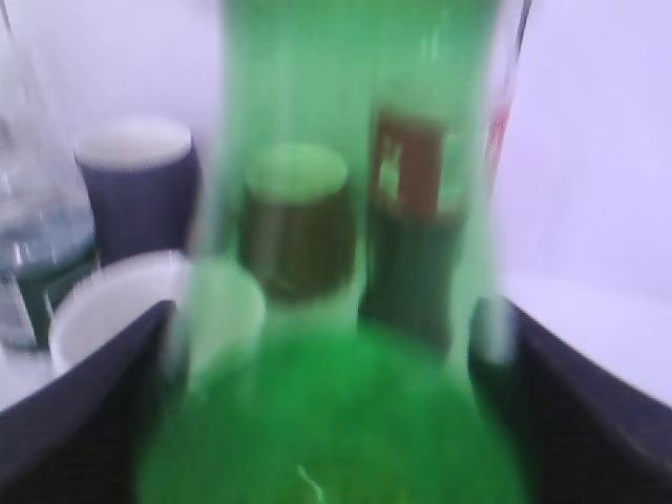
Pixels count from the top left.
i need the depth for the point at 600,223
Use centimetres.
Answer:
45.4 cm
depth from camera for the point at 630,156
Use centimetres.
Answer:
42.1 cm
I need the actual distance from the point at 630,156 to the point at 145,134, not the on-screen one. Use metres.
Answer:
0.409 m
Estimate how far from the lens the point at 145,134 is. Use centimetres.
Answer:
45.6 cm
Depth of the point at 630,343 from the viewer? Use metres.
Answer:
0.404 m
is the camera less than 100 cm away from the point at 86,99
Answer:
yes
